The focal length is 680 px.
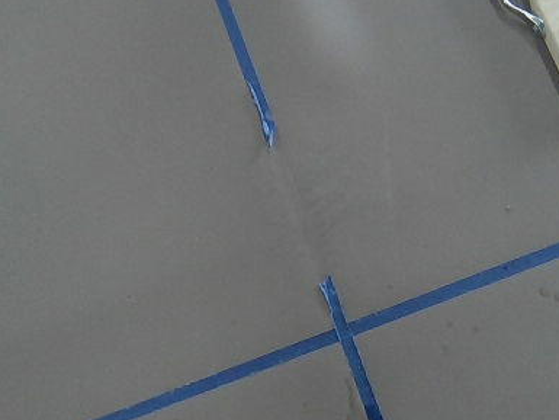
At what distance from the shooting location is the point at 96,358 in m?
0.507

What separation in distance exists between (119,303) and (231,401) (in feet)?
0.372

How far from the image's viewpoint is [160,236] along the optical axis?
20.39 inches

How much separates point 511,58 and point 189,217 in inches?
10.48

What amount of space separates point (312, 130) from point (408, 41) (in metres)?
0.098

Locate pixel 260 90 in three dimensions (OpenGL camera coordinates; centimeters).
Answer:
(-1.4, 9.2, -52.7)

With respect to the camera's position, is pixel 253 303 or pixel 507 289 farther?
pixel 253 303

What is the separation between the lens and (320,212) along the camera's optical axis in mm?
496

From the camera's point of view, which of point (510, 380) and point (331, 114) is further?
point (331, 114)

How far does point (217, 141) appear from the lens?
0.525 m

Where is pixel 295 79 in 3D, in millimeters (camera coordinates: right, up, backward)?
(13, 100, -523)

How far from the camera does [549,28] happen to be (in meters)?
0.473

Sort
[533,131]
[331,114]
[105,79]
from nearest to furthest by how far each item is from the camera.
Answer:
[533,131], [331,114], [105,79]

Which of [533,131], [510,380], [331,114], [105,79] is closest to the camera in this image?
[510,380]

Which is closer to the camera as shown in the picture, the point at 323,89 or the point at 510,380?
the point at 510,380

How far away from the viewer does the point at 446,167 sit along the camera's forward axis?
0.483 metres

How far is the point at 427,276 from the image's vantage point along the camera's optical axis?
469 millimetres

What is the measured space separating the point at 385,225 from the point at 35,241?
27.2 centimetres

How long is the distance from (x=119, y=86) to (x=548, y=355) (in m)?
0.381

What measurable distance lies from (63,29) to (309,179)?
24.6cm

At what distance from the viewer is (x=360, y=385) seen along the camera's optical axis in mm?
462

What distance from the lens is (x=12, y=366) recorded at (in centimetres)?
52.0

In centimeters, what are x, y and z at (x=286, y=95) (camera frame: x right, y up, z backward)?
(0.6, 8.8, -52.2)
